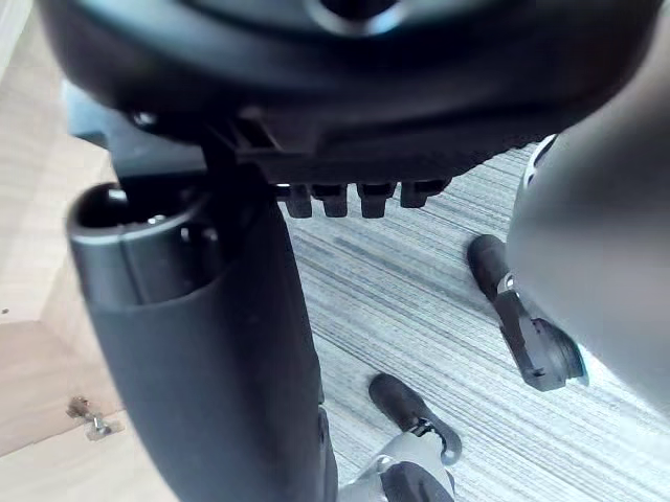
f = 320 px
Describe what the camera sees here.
Dark robot gripper parts fill much of the upper and left side of the view, with a grey streaked floor behind them. Pale wood-coloured surfaces with a small metal fitting are on the left, and a blurry, smooth grey shape is on the right. Two dark, rounded pieces that look like parts of a chair base or casters are near the floor.
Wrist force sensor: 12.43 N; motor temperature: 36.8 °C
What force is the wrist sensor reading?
12.43 N
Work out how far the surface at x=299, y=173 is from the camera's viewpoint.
Approximately 6.8 centimetres
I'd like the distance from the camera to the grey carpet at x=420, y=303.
Approximately 60.1 centimetres
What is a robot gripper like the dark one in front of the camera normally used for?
Grasping and holding objects
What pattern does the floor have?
Thin streaky lines
